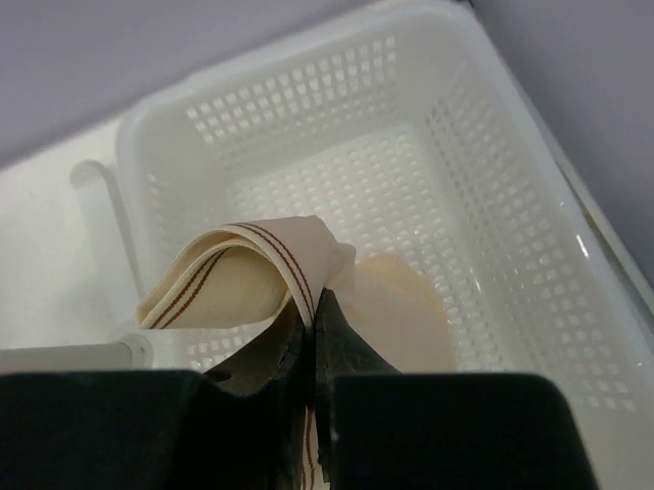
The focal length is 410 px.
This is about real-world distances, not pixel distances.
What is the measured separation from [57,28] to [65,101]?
8.2 centimetres

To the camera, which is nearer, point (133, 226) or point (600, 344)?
point (600, 344)

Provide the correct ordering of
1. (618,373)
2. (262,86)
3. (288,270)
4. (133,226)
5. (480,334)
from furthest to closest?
(480,334) → (262,86) → (133,226) → (618,373) → (288,270)

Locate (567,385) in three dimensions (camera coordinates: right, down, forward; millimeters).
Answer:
(168, 97, 281)

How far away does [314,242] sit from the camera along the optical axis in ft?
0.464

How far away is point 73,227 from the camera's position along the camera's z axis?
393 mm

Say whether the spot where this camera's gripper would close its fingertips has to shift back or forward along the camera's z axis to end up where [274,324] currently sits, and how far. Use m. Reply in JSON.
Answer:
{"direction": "back", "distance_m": 0.042}

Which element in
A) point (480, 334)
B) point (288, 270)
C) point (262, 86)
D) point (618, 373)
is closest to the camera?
point (288, 270)

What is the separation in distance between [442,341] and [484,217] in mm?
105

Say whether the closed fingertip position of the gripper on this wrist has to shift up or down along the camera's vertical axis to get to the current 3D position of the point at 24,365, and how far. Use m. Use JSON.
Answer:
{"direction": "down", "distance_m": 0.045}

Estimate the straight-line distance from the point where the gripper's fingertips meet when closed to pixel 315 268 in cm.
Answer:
2.2

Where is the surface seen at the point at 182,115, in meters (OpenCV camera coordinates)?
(-0.111, -0.100, 0.304)

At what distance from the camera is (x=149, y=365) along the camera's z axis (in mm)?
327

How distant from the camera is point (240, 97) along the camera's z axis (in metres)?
0.309

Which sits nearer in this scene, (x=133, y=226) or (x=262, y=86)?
(x=133, y=226)

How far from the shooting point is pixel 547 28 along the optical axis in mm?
350

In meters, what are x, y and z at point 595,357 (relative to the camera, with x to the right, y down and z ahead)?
(0.169, 0.070, 0.253)

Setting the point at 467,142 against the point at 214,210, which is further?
the point at 214,210

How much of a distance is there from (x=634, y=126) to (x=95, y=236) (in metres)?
0.477

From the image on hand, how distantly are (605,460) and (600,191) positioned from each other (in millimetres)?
239

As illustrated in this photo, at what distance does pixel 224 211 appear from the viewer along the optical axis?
1.189 feet

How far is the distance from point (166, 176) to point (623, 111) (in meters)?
0.359

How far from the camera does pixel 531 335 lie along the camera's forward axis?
0.993 feet

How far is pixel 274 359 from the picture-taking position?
3.31 inches

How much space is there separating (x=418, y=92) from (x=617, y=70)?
5.85 inches

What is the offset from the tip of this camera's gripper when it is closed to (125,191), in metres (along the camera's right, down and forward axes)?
(-0.137, -0.059, 0.130)

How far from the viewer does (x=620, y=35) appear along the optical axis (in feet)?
0.948
